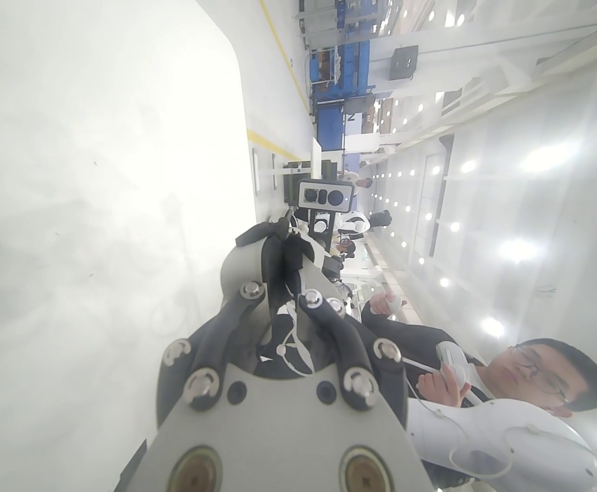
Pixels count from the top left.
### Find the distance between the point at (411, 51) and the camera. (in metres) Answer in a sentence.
Looking through the camera, the point at (411, 51) is about 4.32 m away.

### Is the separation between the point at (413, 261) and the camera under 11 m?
Yes

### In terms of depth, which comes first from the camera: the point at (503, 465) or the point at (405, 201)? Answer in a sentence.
The point at (503, 465) and the point at (405, 201) differ in depth, and the closer of them is the point at (503, 465).

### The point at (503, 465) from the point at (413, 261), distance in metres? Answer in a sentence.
Taking depth into account, the point at (503, 465) and the point at (413, 261) are 6.98 m apart.

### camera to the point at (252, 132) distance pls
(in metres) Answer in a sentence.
Judging by eye, the point at (252, 132) is 2.14 m from the camera.

